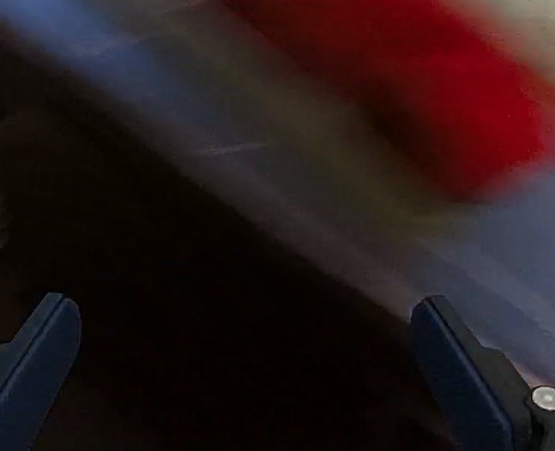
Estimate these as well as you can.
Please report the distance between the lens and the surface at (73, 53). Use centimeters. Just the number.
17.9
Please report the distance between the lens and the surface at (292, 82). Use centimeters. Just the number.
18.7
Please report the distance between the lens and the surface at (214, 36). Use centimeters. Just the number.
19.8
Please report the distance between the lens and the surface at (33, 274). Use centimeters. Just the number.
26.7
